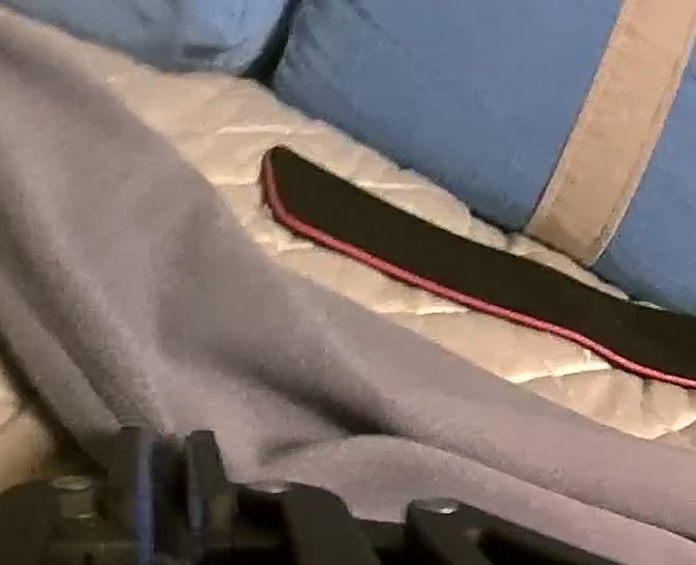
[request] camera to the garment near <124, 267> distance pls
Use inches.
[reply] Somewhere near 7.3 in.
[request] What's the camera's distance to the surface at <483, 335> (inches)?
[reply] Close to 12.8 in.
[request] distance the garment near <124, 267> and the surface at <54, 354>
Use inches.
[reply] roughly 1.1 in
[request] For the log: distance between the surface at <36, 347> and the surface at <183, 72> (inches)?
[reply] They're about 11.0 in apart.
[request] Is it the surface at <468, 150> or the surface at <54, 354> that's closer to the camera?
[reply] I'd say the surface at <54, 354>.
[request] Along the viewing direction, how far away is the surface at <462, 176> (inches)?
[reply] Maybe 16.1 in.
